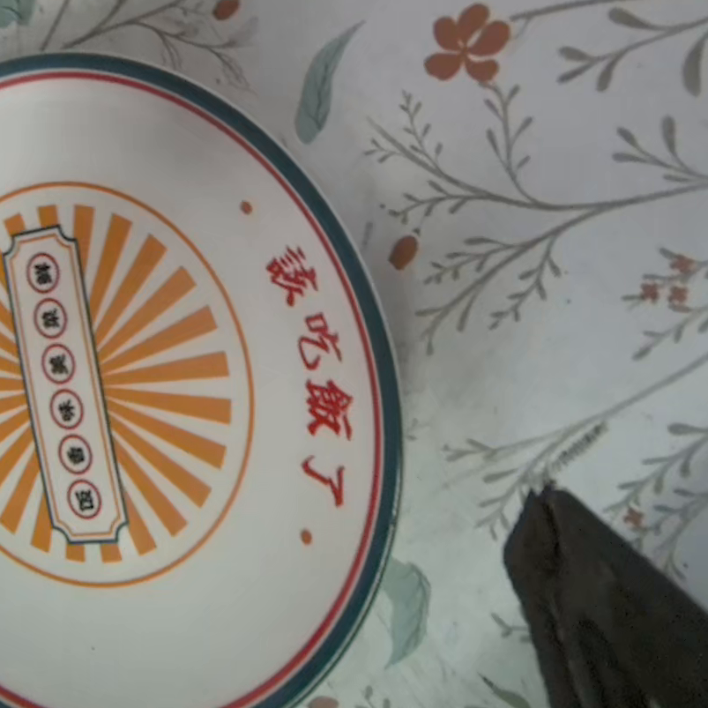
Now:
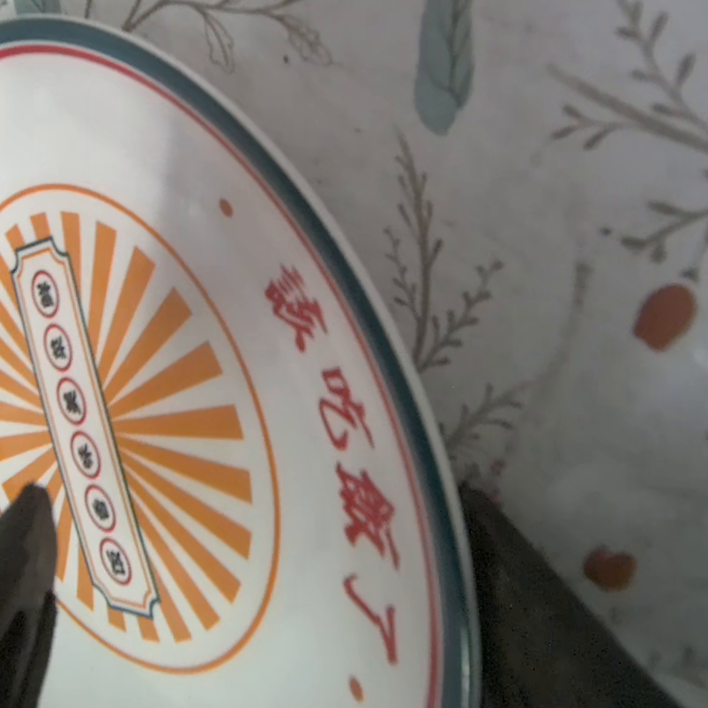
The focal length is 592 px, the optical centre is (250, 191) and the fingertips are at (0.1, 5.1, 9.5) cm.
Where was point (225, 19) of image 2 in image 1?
[178, 45]
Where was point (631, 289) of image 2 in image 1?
[390, 238]
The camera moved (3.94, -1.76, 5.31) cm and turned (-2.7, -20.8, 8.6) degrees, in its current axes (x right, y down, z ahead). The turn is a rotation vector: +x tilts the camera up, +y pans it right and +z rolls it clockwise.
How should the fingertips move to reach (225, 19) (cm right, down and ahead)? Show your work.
In image 1: (178, 45)
Lens distortion: small
With the camera's turn undone = (178, 45) rotated by (2.7, 20.8, -8.6) degrees = (372, 9)
Shift in x = 372 − 225 = 147 px
Pixels from centre = 372 − 250 = 122 px
Depth = (focal length × move right − pixels from centre × move ahead) ÷ shift = (592 × 3.94 − 122 × 5.31) ÷ 147 = (2332.48 − 647.82) ÷ 147 = 1684.66 ÷ 147 = 11.5 cm
Right of the camera ≈ -0.5 cm
Down from the camera ≈ -3.1 cm
From the fingertips = (right, down, depth) − fingertips = (-0.5, -3.1, 11.5) − (0.1, 5.1, 9.5) = (-0.6, -8.2, 2.0) cm
Between the fingers? no
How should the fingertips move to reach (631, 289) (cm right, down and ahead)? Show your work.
In image 1: (390, 238)
Lens distortion: small
With the camera's turn undone = (390, 238) rotated by (2.7, 20.8, -8.6) degrees = (654, 172)
Shift in y = 172 − 289 = -117 px
Pixels from centre = 172 − 191 = -19 px
Depth = (focal length × move down − pixels from centre × move ahead) ÷ shift = (592 × (-1.76) − (-19) × 5.31) ÷ (-117) = (-1041.92 − (-100.89)) ÷ (-117) = -941.03 ÷ (-117) = 8.0 cm
Right of the camera = (x − centre x) × depth ÷ focal length = (631 − 250) × 8.0 ÷ 592 = 5.1 cm
Down from the camera = (y − centre y) × depth ÷ focal length = (289 − 191) × 8.0 ÷ 592 = 1.3 cm
From the fingertips = (right, down, depth) − fingertips = (5.1, 1.3, 8.0) − (0.1, 5.1, 9.5) = (5.0, -3.8, -1.5) cm
Between the fingers? no
